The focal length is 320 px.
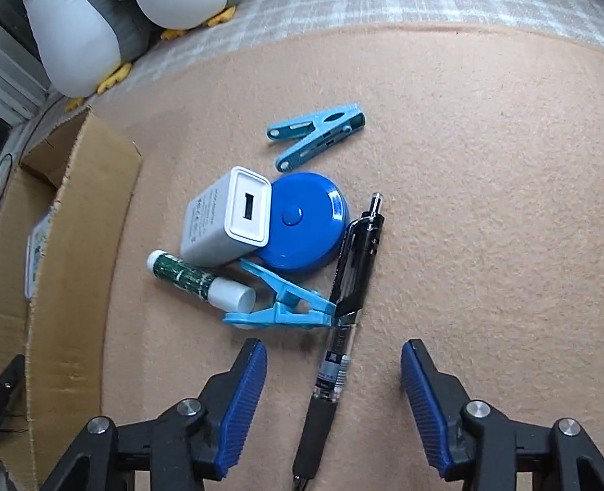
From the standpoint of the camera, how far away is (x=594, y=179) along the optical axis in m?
0.117

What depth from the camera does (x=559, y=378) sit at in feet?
0.321

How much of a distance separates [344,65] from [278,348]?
18.4cm

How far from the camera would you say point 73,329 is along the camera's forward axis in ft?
0.510

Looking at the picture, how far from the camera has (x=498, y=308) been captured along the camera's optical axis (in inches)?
4.68

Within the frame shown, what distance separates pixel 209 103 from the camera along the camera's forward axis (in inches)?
8.94

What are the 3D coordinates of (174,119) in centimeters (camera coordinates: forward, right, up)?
(23.7, -10.7, 10.4)

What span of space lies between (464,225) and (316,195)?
7.1 centimetres

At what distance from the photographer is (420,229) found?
14.2 cm

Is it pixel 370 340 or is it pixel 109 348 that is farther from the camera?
pixel 109 348

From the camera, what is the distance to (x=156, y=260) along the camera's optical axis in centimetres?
17.0

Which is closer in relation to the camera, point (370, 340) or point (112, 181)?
point (370, 340)

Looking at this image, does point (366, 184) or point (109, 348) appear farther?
point (109, 348)

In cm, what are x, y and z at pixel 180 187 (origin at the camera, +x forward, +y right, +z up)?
(20.4, -8.2, 3.9)

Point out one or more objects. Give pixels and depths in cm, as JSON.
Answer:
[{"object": "white charger", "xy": [232, 218], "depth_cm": 13.2}, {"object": "blue round tape", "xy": [305, 223], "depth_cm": 14.7}, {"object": "green-white tube", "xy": [195, 278], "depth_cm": 15.6}, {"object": "black pen", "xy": [341, 334], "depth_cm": 12.9}]

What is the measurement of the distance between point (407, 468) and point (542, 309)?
0.302ft

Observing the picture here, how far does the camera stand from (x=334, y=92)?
0.189m
